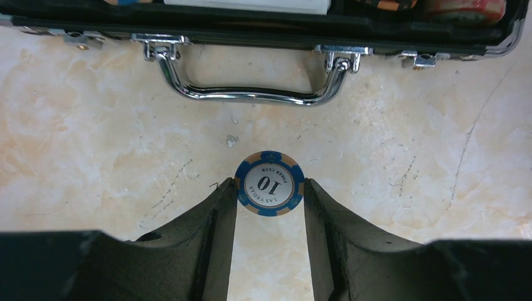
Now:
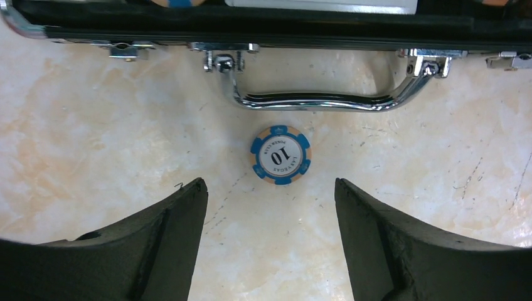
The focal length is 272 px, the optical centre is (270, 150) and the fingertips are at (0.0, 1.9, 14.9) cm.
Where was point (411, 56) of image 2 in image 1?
[324, 52]
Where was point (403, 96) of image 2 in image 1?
[327, 91]
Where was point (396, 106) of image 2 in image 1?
[324, 101]
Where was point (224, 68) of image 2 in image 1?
[161, 57]
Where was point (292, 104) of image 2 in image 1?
[229, 95]
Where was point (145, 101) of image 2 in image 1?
[104, 89]
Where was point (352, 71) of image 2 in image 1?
[287, 70]
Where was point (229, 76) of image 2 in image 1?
[168, 66]
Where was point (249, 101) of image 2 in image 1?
[190, 91]
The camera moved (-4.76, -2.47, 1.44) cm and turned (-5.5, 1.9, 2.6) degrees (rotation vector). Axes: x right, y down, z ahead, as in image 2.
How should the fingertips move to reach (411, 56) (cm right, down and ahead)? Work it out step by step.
Same point in image 1: (324, 52)
Lens distortion: small
Without the rotation = (324, 52) rotated by (5.5, -1.9, -2.6) degrees = (311, 20)
Disparity in x = 311 - 411 = -100 px
Pixels from centre = 311 - 270 = 41 px
Depth = (focal length · move right - pixels from centre · move ahead) / disparity = (272 · (-4.76) - 41 · 1.44) / (-100) = (-1294.72 - 59.04) / (-100) = -1353.76 / (-100) = 13.5 cm
Right of the camera = (x - centre x) · depth / focal length = (411 - 270) · 13.5 / 272 = 7.0 cm
Down from the camera = (y - centre y) · depth / focal length = (56 - 150) · 13.5 / 272 = -4.7 cm
From the fingertips = (right, down, depth) - fingertips = (7.0, -4.7, 13.5) - (0.0, 1.9, 14.9) = (7.0, -6.6, -1.4) cm
Is that point where the fingertips would close? no
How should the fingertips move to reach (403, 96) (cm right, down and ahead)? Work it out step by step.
Same point in image 1: (327, 91)
Lens distortion: small
Without the rotation = (327, 91) rotated by (5.5, -1.9, -2.6) degrees = (316, 61)
Disparity in x = 316 - 403 = -87 px
Pixels from centre = 316 - 270 = 46 px
Depth = (focal length · move right - pixels from centre · move ahead) / disparity = (272 · (-4.76) - 46 · 1.44) / (-87) = (-1294.72 - 66.24) / (-87) = -1360.96 / (-87) = 15.6 cm
Right of the camera = (x - centre x) · depth / focal length = (403 - 270) · 15.6 / 272 = 7.6 cm
Down from the camera = (y - centre y) · depth / focal length = (96 - 150) · 15.6 / 272 = -3.1 cm
From the fingertips = (right, down, depth) - fingertips = (7.6, -3.1, 15.6) - (0.0, 1.9, 14.9) = (7.6, -5.0, 0.7) cm
Is that point where the fingertips would close? no
